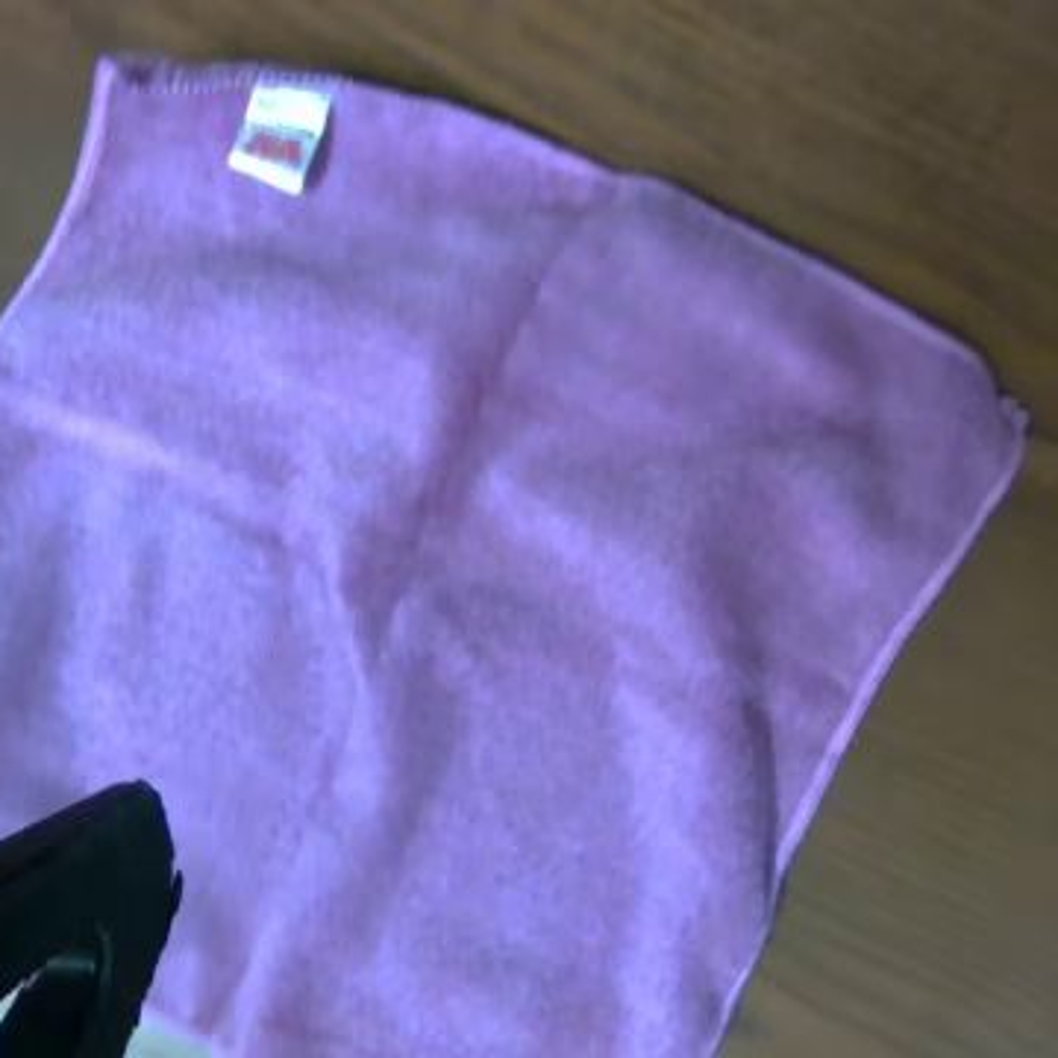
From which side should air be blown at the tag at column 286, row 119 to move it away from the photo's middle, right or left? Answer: right
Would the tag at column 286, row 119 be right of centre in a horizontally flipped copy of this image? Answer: yes
